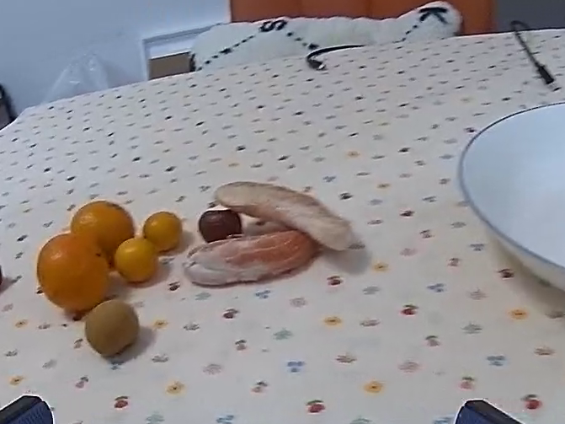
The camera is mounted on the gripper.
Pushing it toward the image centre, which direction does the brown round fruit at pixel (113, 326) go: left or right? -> Right.
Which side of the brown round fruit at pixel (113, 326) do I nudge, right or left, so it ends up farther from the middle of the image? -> Right.
